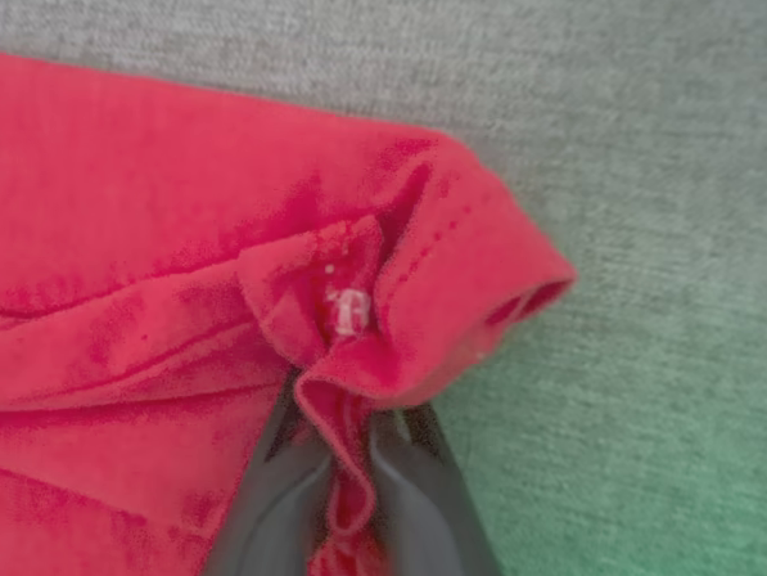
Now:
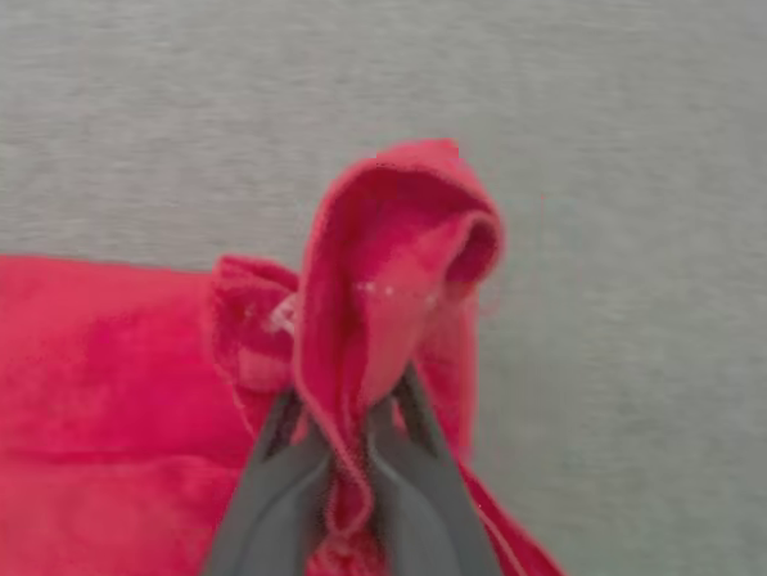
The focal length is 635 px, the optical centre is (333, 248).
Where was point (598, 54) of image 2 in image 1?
out of view
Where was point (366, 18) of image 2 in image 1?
out of view
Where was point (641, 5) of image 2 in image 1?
out of view
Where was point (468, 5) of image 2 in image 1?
out of view
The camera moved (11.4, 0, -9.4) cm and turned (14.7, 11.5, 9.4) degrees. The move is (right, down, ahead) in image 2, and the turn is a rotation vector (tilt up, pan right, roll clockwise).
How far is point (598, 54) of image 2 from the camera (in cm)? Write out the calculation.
In image 1: out of view, so can't triangulate
Estimated depth ≈ 21.5 cm
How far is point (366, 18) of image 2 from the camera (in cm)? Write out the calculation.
In image 1: out of view, so can't triangulate
Estimated depth ≈ 22.2 cm
